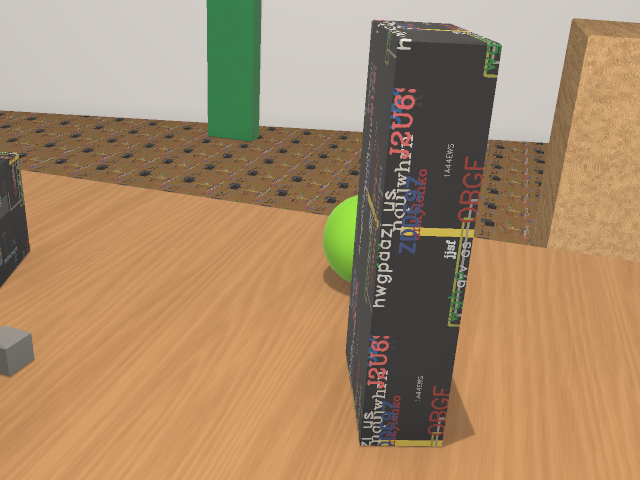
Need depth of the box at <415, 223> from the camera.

Estimated at 268 millimetres.

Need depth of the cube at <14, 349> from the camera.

Estimated at 342 millimetres.

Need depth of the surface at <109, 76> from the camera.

Estimated at 3497 millimetres.

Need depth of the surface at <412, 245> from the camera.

Estimated at 271 millimetres.

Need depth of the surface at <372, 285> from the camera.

Estimated at 284 millimetres.

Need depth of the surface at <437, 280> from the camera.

Estimated at 278 millimetres.

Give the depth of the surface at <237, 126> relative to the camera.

It's about 3247 millimetres away.

